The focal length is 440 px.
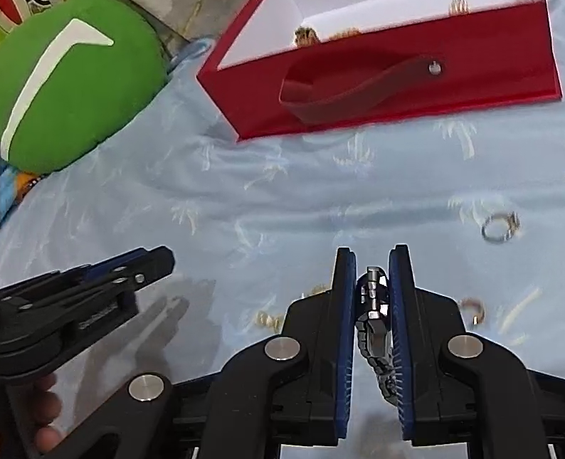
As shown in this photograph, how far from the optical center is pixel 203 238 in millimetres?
376

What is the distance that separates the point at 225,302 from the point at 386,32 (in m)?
0.23

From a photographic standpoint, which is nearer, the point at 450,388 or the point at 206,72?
the point at 450,388

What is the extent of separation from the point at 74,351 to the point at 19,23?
78.1 centimetres

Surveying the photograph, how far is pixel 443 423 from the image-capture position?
0.222 ft

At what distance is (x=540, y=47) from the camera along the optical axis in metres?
0.26

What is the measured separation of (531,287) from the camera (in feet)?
0.70

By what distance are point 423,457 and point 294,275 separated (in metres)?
0.15

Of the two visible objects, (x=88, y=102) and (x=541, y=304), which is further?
(x=88, y=102)

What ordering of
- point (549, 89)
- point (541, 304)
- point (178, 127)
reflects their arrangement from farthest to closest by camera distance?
1. point (178, 127)
2. point (549, 89)
3. point (541, 304)

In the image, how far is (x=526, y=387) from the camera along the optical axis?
0.215 feet

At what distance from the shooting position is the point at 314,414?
73 millimetres

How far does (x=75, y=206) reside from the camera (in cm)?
54.3

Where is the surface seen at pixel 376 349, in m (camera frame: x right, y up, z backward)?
(0.025, -0.034, -0.120)

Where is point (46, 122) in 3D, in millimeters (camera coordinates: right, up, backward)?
(-388, 151, -626)

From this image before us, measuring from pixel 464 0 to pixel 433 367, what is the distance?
1.565ft

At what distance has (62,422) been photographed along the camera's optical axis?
299 mm

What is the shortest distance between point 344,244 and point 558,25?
317 millimetres

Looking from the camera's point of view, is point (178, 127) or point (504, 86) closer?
point (504, 86)

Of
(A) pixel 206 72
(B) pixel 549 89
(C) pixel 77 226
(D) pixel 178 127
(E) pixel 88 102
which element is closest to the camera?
(B) pixel 549 89

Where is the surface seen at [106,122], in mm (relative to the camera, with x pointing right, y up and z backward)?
(-288, 158, -656)

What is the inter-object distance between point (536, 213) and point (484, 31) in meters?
0.14

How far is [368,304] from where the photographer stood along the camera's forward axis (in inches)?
4.54
